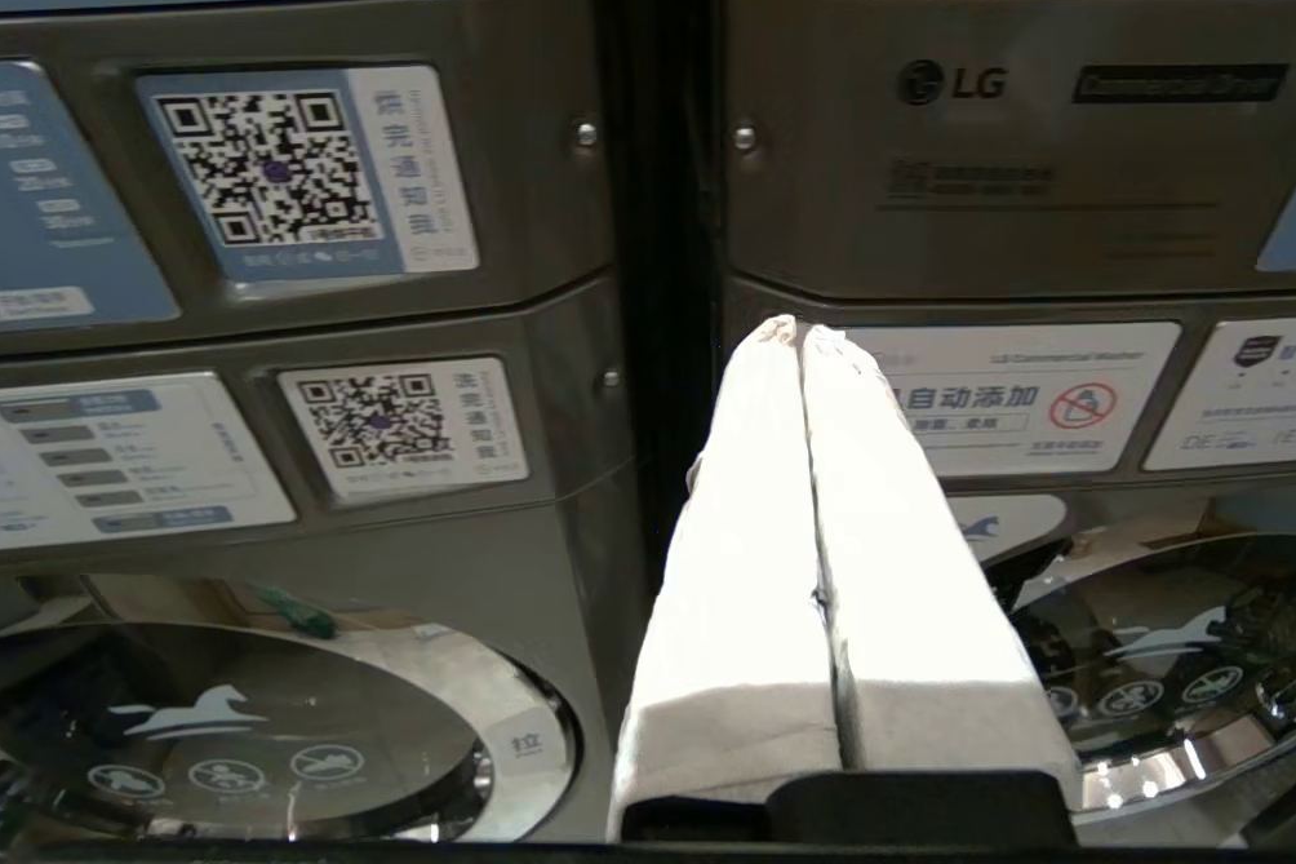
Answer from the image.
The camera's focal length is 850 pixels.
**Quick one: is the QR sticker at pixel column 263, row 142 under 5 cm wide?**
No

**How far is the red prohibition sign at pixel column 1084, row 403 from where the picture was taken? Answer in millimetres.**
Looks like 426 mm.

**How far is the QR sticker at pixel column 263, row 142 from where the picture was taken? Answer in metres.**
I'd estimate 0.295 m.

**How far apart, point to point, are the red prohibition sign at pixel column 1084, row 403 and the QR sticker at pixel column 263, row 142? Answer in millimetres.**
About 379 mm apart.

